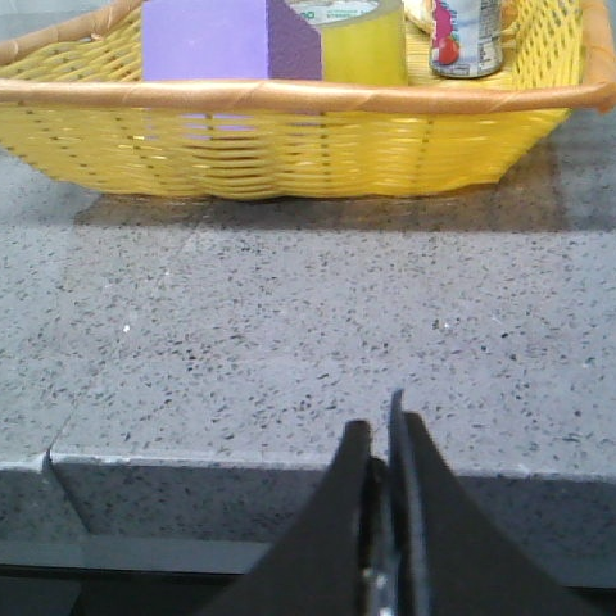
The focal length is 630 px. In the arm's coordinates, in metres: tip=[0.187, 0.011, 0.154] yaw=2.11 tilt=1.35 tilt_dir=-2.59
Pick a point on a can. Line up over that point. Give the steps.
Can: pixel (467, 36)
Spot straight below the gripper: (406, 609)
Offset right in the image ~ 0.056 m
Offset up in the image ~ 0.336 m
Image right, in the arm's axes = (cos(yaw), sin(yaw)) = (cos(2.11), sin(2.11)) = (-0.513, 0.858)
Image up, in the arm's axes = (-sin(yaw), cos(yaw)) = (-0.858, -0.513)
Move = offset right * image right + offset up * image up = 0.056 * (-0.513, 0.858) + 0.336 * (-0.858, -0.513) = (-0.317, -0.124) m
New position = tip + move = (0.187, 0.011) + (-0.317, -0.124) = (-0.130, -0.113) m
Distance to move = sqrt((-0.317)**2 + (-0.124)**2) = 0.340 m
Lined up to begin with (within 0.02 m)? 0.340 >= 0.02, so no
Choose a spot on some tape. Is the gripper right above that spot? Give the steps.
Tape: pixel (362, 39)
Spot straight below the gripper: (406, 609)
Offset right in the image ~ -0.007 m
Offset up in the image ~ 0.283 m
Image right, in the arm's axes = (cos(yaw), sin(yaw)) = (cos(2.11), sin(2.11)) = (-0.513, 0.858)
Image up, in the arm's axes = (-sin(yaw), cos(yaw)) = (-0.858, -0.513)
Move = offset right * image right + offset up * image up = -0.007 * (-0.513, 0.858) + 0.283 * (-0.858, -0.513) = (-0.239, -0.151) m
New position = tip + move = (0.187, 0.011) + (-0.239, -0.151) = (-0.052, -0.140) m
Distance to move = sqrt((-0.239)**2 + (-0.151)**2) = 0.283 m
Lined up (within 0.02 m)? 0.283 >= 0.02, so no
